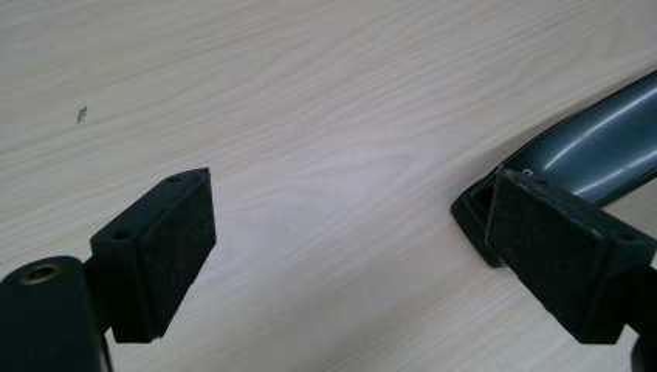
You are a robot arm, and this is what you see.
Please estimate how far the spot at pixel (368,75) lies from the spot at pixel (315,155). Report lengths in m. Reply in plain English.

It's about 0.086 m.

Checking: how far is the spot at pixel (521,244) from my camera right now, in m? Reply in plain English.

It's about 0.087 m away.

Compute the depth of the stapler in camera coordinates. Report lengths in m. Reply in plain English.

0.199 m.

